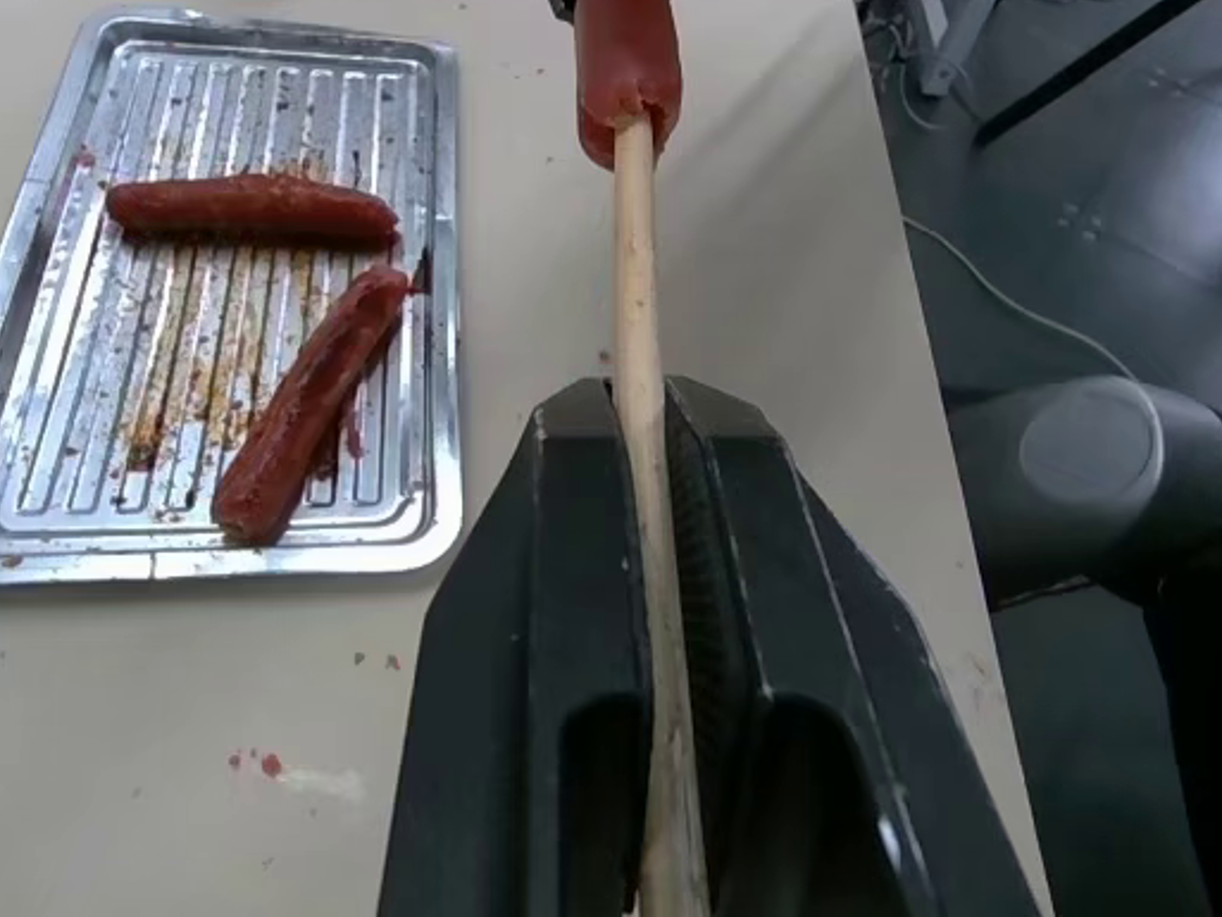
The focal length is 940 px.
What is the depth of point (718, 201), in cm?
32.9
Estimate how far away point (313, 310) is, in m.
0.28
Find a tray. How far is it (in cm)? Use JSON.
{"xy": [120, 363], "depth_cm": 26.6}
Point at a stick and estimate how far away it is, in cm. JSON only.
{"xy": [680, 880], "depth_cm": 6.5}
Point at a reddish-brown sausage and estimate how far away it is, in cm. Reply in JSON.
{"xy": [258, 494], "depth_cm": 23.4}
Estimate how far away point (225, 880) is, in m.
0.19
